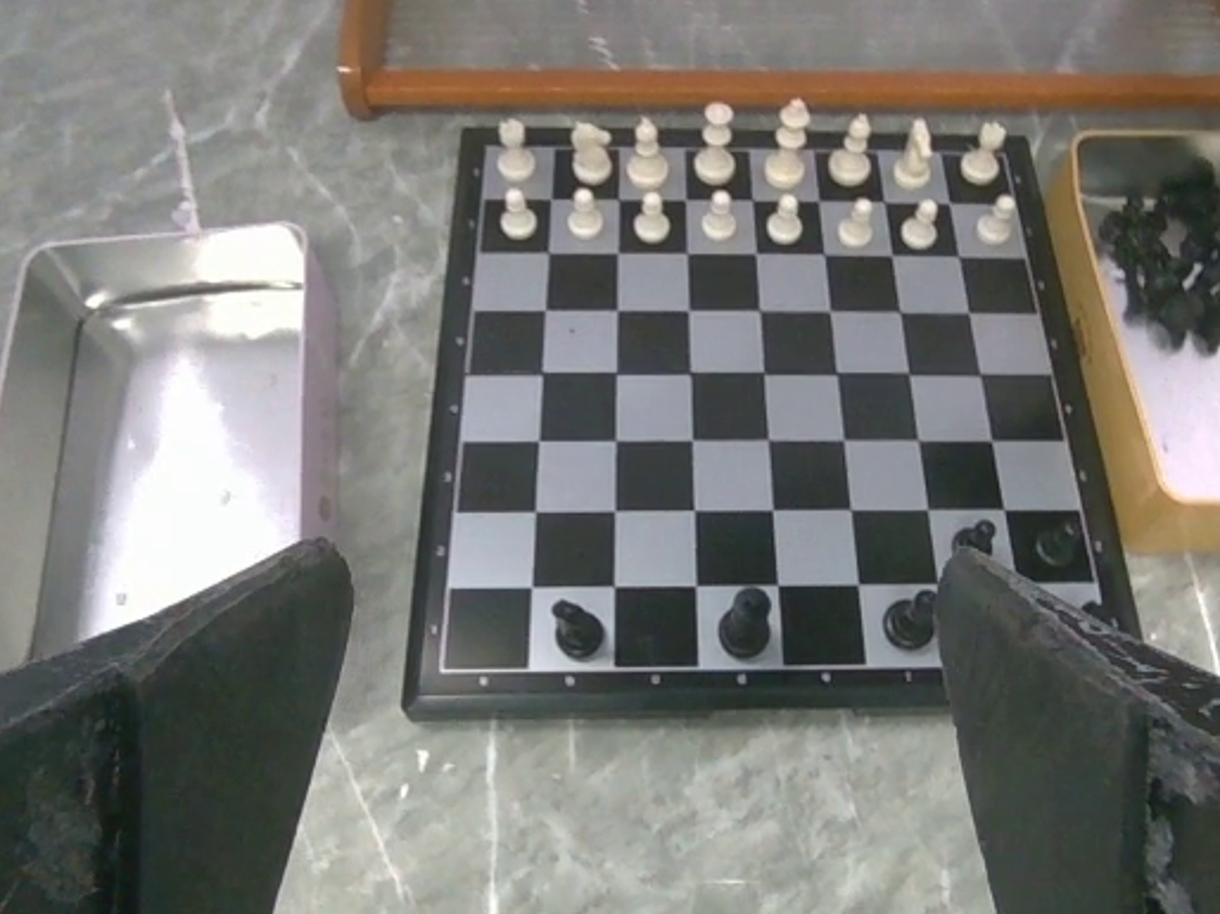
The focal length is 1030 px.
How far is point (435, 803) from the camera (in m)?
0.372
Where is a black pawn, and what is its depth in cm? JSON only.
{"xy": [744, 625], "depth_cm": 37.6}
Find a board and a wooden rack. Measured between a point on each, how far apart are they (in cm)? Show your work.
Board: at (744, 411), depth ≈ 43.2 cm
Wooden rack: at (637, 89), depth ≈ 51.0 cm
Gap across the image ≈ 17.0 cm
Depth gap = 51.0 - 43.2 = 7.8 cm
Distance = sqrt(gap across the image^2 + depth gap^2) = sqrt(17.0^2 + 7.8^2) = 18.7 cm
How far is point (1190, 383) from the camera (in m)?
0.465
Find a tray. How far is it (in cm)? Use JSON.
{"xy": [155, 480], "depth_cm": 42.6}
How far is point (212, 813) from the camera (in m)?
0.107
